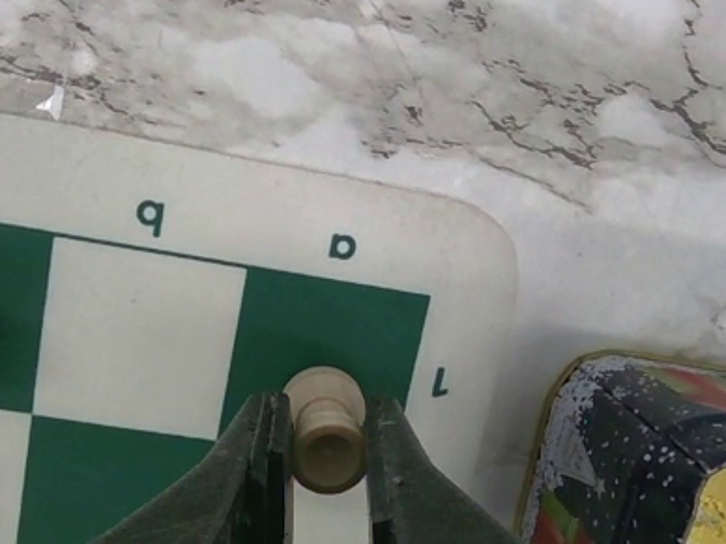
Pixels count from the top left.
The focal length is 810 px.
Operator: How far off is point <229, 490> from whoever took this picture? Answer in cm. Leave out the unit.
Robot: 9.5
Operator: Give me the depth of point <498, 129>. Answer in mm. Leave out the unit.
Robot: 162
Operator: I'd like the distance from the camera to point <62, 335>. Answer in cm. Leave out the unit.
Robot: 15.9
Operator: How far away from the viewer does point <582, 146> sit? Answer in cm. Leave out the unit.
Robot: 16.4
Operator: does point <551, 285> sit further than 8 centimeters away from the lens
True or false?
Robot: True
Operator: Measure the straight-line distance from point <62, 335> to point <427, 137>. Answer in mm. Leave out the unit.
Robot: 81
